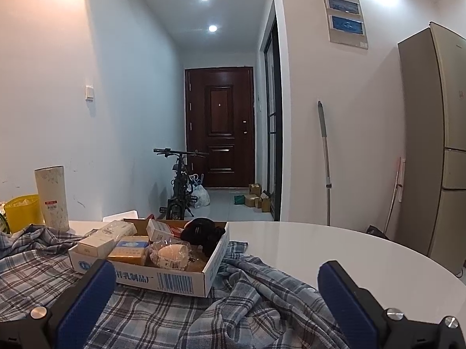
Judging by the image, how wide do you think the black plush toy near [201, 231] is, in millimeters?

Approx. 61 millimeters.

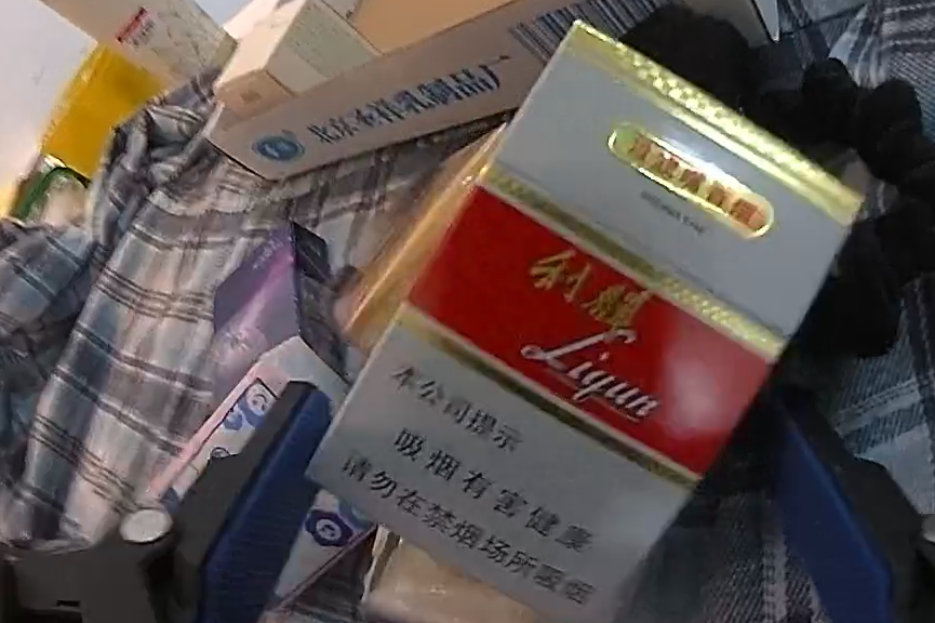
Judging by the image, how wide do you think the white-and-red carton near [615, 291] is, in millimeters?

Approx. 48 millimeters.

